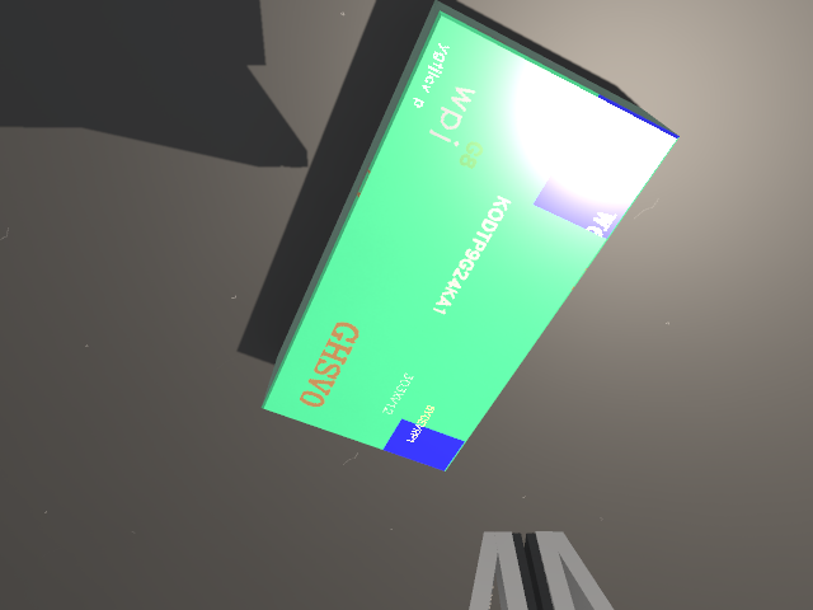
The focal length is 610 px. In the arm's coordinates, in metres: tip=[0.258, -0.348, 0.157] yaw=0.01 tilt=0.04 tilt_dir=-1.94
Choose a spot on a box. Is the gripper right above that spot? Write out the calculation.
Box: at (459, 240)
Spot straight below the gripper: (471, 269)
Error right in the image ≈ -0.004 m
Error up in the image ≈ 0.009 m
Image right, in the arm's axes = (cos(yaw), sin(yaw)) = (cos(0.01), sin(0.01)) = (1.000, 0.010)
Image up, in the arm's axes = (-sin(yaw), cos(yaw)) = (-0.010, 1.000)
Move = error right * image right + error up * image up = -0.004 * (1.000, 0.010) + 0.009 * (-0.010, 1.000) = (-0.004, 0.009) m
Target = tip + move = (0.258, -0.348) + (-0.004, 0.009) = (0.254, -0.339) m
Length of the move = sqrt((-0.004)^2 + 0.009^2) = 0.010 m
Lined up (within 0.02 m)? 0.010 < 0.02, so yes
